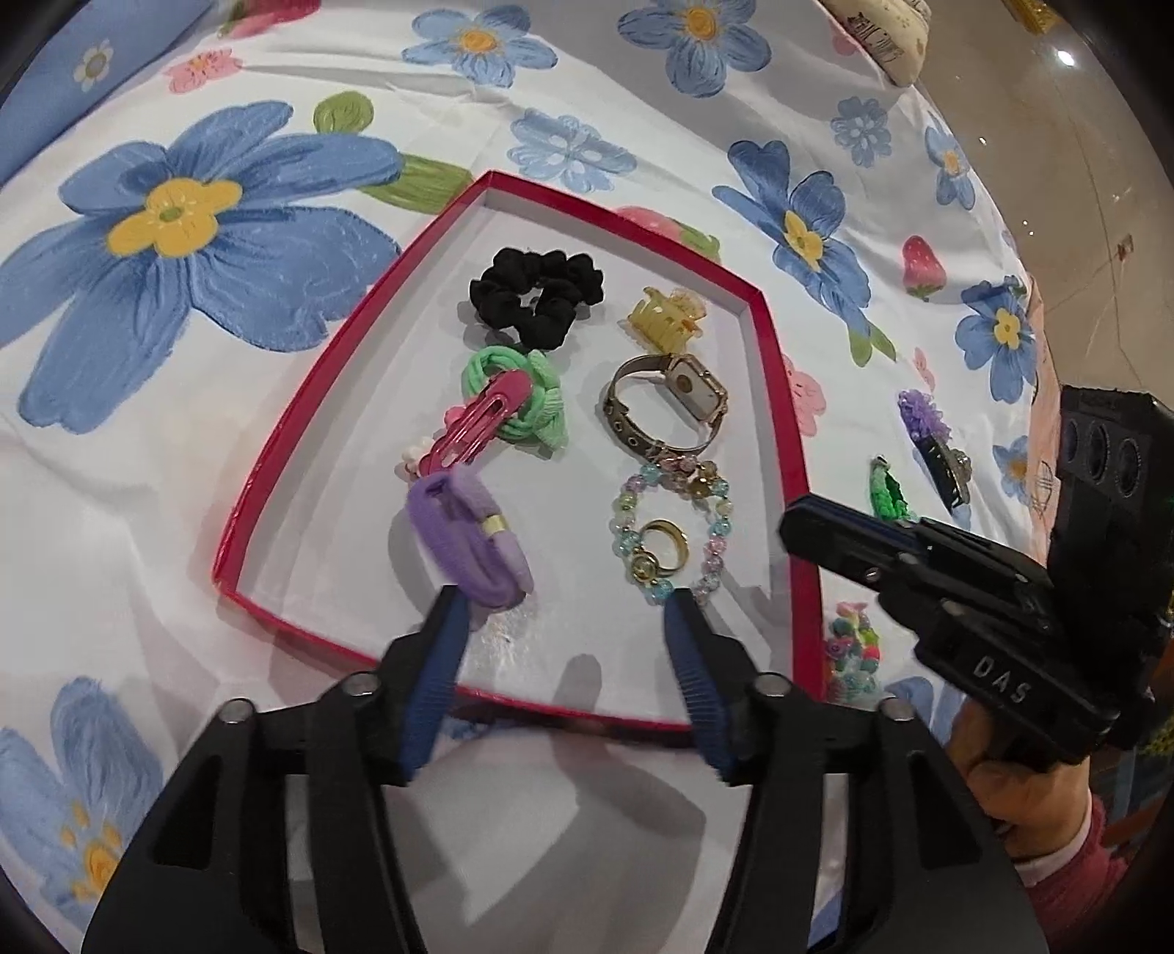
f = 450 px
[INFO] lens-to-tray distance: 242 mm
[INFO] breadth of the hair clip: 18 mm
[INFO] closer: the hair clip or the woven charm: the hair clip
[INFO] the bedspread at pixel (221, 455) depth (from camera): 121 mm
